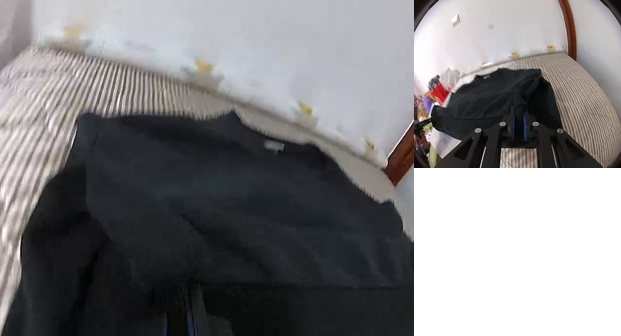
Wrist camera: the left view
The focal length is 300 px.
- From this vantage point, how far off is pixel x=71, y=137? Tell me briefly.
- In this image, the depth of pixel x=71, y=137 is roughly 29.4cm.
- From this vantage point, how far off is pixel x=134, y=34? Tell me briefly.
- In this image, the depth of pixel x=134, y=34 is roughly 51.6cm.
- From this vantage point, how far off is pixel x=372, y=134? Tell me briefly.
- In this image, the depth of pixel x=372, y=134 is roughly 76.2cm.
